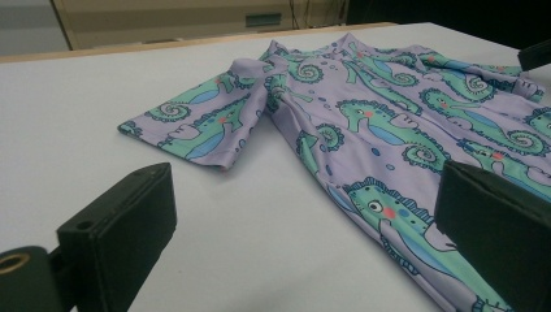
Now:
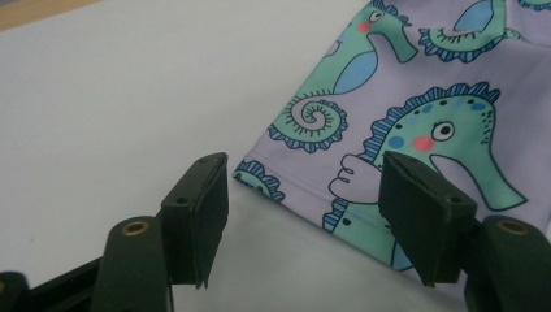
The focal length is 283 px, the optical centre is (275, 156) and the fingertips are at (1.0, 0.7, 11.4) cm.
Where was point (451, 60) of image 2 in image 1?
[244, 88]
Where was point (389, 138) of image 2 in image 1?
[208, 119]
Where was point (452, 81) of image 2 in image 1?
[241, 97]
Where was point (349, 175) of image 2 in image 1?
[180, 131]
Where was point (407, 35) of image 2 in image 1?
[230, 80]
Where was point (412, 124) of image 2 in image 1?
[221, 113]
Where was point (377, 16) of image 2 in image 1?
[223, 75]
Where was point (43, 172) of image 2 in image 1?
out of view
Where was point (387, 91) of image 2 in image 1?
[216, 103]
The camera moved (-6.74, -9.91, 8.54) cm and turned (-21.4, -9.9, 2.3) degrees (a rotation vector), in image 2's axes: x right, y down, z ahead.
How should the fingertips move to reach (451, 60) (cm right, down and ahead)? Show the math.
Same point in image 1: (244, 88)
Lens distortion: small
Without the rotation = (244, 88) rotated by (21.4, 9.9, -2.3) degrees = (287, -40)
Disparity in x = 287 - 451 = -164 px
Pixels from centre = 287 - 275 = 12 px
Depth = (focal length * move right - pixels from centre * move ahead) / disparity = (283 * (-6.74) - 12 * 8.54) / (-164) = (-1907.42 - 102.48) / (-164) = -2009.9 / (-164) = 12.3 cm
Right of the camera = (x - centre x) * depth / focal length = (451 - 275) * 12.3 / 283 = 7.6 cm
Down from the camera = (y - centre y) * depth / focal length = (60 - 156) * 12.3 / 283 = -4.2 cm
Offset = (right, down, depth) - fingertips = (7.6, -4.2, 12.3) - (1.0, 0.7, 11.4) = (6.6, -4.9, 0.9) cm
If I closed now, would that point be between the fingertips? no
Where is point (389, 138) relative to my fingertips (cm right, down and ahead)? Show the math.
Same point in image 1: (208, 119)
Lens distortion: small
Without the rotation = (208, 119) rotated by (21.4, 9.9, -2.3) degrees = (250, 5)
Disparity in x = 250 - 389 = -139 px
Pixels from centre = 250 - 275 = -25 px
Depth = (focal length * move right - pixels from centre * move ahead) / disparity = (283 * (-6.74) - (-25) * 8.54) / (-139) = (-1907.42 - (-213.5)) / (-139) = -1693.92 / (-139) = 12.2 cm
Right of the camera = (x - centre x) * depth / focal length = (389 - 275) * 12.2 / 283 = 4.9 cm
Down from the camera = (y - centre y) * depth / focal length = (138 - 156) * 12.2 / 283 = -0.8 cm
Offset = (right, down, depth) - fingertips = (4.9, -0.8, 12.2) - (1.0, 0.7, 11.4) = (3.9, -1.5, 0.8) cm
If I closed now, would that point be between the fingertips? maybe
